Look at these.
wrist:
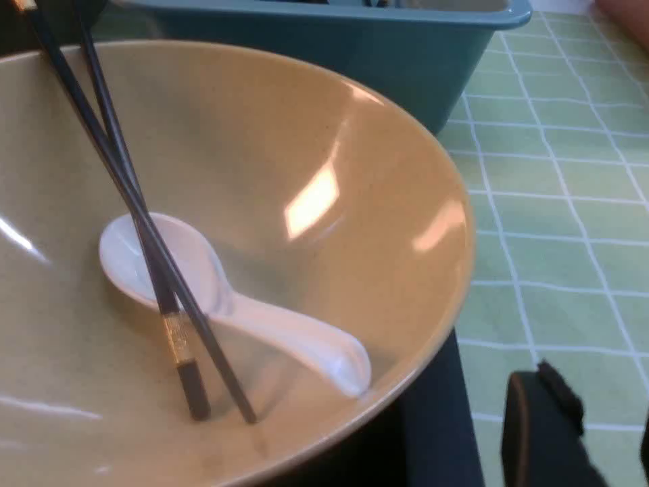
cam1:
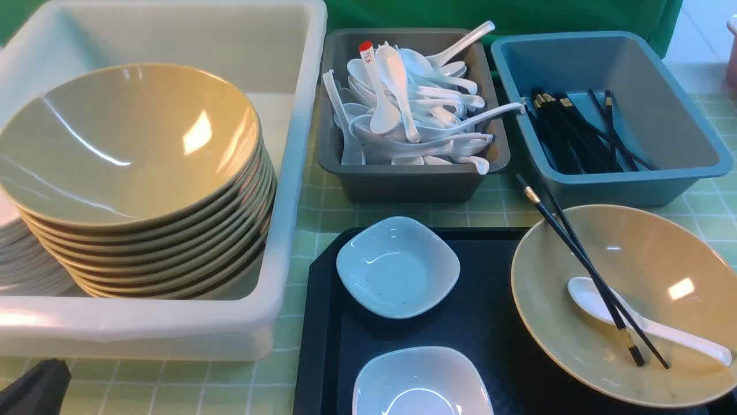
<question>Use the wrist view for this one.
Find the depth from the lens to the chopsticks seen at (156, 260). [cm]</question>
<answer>The chopsticks seen at (156, 260) lie at roughly 26.6 centimeters from the camera.</answer>
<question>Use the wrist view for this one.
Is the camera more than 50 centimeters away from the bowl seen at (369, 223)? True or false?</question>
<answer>False.</answer>
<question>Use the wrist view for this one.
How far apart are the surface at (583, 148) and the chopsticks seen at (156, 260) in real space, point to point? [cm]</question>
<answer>The actual distance between the surface at (583, 148) and the chopsticks seen at (156, 260) is close to 29.1 centimeters.</answer>
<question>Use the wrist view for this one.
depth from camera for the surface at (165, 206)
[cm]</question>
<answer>Looking through the camera, the surface at (165, 206) is about 30.0 centimeters away.</answer>
